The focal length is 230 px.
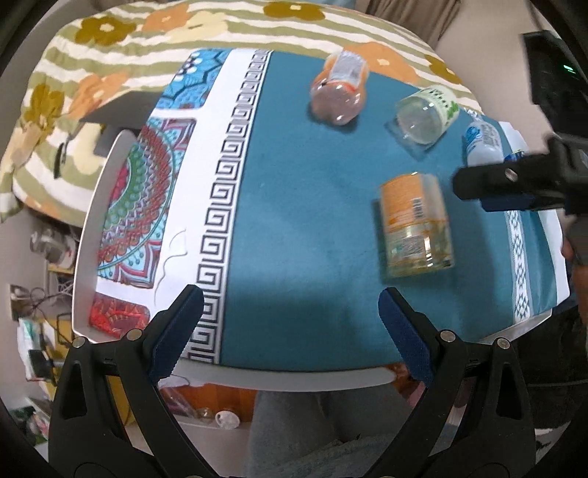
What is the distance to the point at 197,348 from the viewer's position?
0.15 meters

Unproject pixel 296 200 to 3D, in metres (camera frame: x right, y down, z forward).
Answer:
(0.003, -0.023, 0.204)

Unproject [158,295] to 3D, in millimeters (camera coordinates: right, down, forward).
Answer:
(-113, 58, 161)

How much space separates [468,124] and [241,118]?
39.9 centimetres

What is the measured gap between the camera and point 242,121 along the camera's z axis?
223 millimetres

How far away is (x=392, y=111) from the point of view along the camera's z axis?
262mm

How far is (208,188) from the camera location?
0.645 feet

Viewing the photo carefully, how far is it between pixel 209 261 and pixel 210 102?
18.5cm

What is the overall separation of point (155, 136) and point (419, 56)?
42.55 inches

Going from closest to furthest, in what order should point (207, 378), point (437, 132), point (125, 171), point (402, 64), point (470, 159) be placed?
point (207, 378) < point (125, 171) < point (437, 132) < point (470, 159) < point (402, 64)

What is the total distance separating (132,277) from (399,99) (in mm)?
400

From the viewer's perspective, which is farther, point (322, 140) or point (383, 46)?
point (383, 46)

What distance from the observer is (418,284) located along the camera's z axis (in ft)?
0.64

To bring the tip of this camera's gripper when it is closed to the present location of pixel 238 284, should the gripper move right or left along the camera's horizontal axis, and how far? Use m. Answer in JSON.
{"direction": "left", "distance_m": 0.044}

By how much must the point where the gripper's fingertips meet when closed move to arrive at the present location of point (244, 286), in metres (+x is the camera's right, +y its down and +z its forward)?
(-0.038, 0.014, 0.045)

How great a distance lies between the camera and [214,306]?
6.58 inches

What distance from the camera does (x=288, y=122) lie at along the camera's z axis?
0.23 meters

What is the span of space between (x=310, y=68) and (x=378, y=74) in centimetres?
12.2

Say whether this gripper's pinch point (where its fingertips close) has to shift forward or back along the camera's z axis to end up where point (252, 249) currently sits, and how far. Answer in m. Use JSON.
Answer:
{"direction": "forward", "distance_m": 0.056}

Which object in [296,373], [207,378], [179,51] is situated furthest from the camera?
[179,51]

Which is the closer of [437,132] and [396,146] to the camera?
[437,132]

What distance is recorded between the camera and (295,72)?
261 millimetres

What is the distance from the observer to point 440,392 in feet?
0.13

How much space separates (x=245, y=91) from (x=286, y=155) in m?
0.11

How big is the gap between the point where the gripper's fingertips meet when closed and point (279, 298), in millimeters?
53

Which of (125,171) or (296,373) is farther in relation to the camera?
(125,171)

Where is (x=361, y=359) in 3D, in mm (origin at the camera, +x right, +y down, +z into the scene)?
(59, 115, 166)
